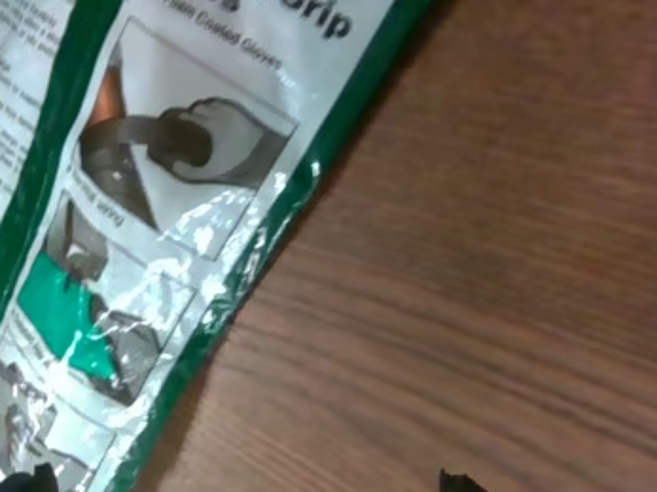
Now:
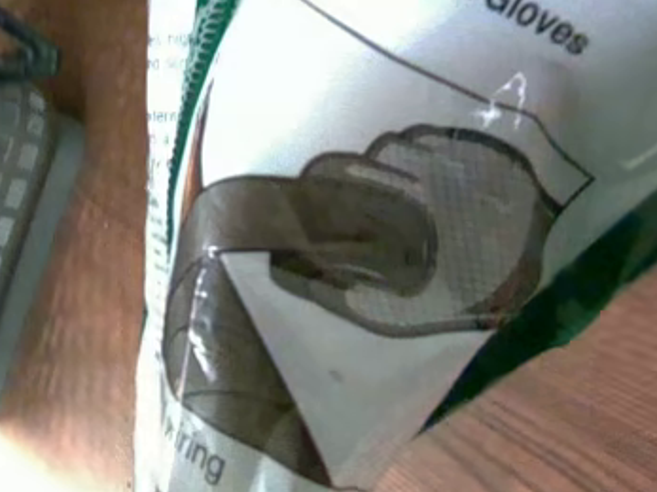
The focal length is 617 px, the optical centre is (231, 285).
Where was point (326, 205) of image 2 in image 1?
moved
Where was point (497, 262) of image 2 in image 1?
moved
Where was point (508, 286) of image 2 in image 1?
moved
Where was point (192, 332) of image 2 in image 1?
moved
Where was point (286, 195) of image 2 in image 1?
moved
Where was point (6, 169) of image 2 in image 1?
out of view
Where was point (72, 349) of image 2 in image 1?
out of view
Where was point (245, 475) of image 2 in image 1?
moved
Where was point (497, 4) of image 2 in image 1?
moved
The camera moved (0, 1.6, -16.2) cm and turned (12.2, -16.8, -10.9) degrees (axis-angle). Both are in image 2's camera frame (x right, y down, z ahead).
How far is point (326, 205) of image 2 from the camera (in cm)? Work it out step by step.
In image 1: it moved, so can't triangulate
Depth ≈ 6.5 cm
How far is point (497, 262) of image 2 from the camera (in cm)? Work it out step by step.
In image 1: it moved, so can't triangulate
Depth ≈ 6.5 cm
